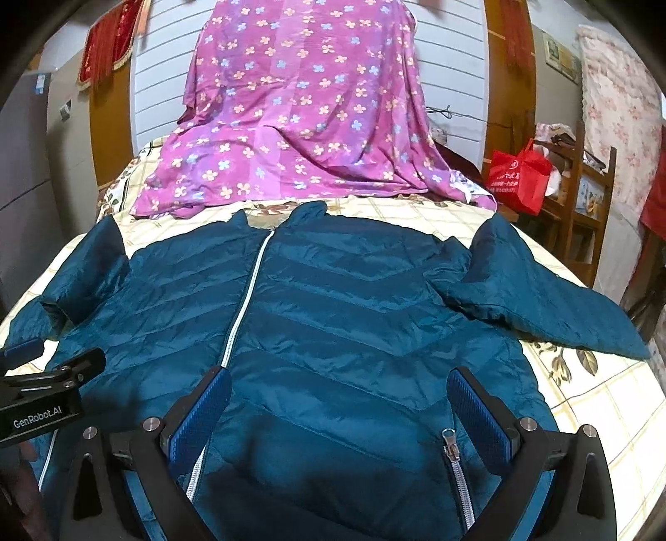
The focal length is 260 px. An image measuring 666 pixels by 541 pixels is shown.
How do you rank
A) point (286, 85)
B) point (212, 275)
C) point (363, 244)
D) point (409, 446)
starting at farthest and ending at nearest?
1. point (286, 85)
2. point (363, 244)
3. point (212, 275)
4. point (409, 446)

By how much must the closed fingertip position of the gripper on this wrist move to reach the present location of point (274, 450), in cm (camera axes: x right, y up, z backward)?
(-4.0, -6.3, -1.1)

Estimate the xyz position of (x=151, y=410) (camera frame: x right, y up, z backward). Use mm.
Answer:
(-146, -91, -151)

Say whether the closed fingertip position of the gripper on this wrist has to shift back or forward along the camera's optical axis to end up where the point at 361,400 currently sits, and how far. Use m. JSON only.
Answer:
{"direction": "forward", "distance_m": 0.044}

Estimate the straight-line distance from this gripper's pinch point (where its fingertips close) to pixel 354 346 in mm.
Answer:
90

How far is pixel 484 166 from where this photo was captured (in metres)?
1.019

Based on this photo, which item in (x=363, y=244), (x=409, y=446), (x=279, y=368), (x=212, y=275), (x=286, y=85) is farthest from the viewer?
(x=286, y=85)

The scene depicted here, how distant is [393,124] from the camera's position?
0.772m

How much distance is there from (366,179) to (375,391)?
2.784 feet

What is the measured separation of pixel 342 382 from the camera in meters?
0.189

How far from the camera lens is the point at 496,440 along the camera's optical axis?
2.37 inches

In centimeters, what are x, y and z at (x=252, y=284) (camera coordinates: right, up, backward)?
(-10.1, 1.3, -30.4)

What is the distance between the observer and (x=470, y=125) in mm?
901

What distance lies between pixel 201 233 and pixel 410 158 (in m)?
0.802

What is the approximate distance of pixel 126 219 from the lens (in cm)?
64.2

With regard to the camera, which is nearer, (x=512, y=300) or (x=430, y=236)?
(x=512, y=300)

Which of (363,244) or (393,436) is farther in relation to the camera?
(363,244)

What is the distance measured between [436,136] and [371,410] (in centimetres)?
122.6

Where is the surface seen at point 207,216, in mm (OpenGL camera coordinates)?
(-329, 205, -586)

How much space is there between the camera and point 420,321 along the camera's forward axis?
0.817 feet

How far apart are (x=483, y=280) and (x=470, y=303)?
3.2cm

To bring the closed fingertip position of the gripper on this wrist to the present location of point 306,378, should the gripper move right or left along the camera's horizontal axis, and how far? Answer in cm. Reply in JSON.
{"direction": "left", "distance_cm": 2.2}

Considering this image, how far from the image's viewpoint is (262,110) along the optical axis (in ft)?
2.554

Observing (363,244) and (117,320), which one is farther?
(363,244)

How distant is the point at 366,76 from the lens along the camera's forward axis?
0.690m

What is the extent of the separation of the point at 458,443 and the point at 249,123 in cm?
106.0

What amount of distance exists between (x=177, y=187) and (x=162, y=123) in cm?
61.8
